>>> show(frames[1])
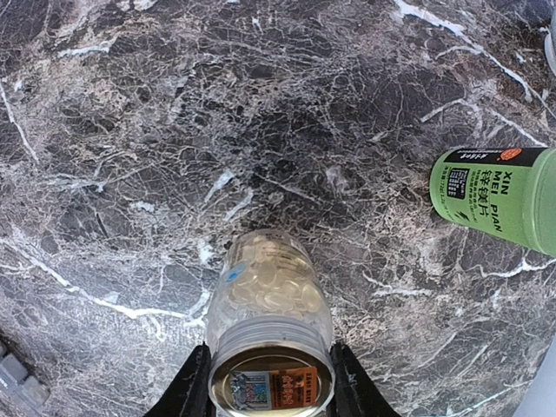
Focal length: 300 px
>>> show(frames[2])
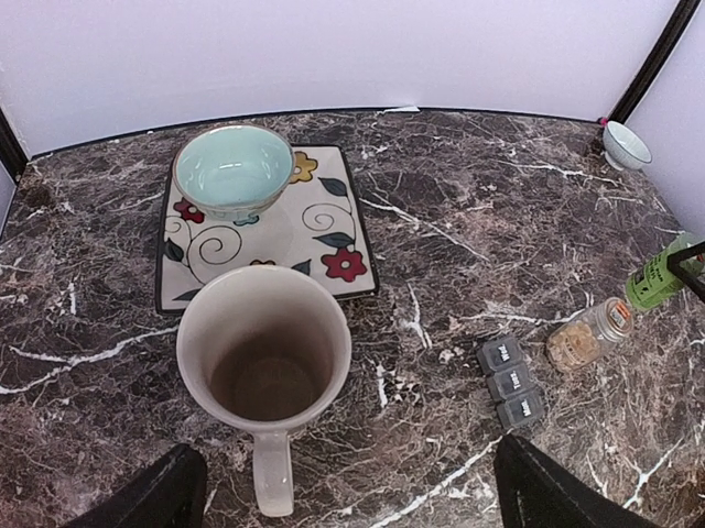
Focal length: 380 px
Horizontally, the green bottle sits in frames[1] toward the right.
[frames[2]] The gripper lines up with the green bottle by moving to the right.
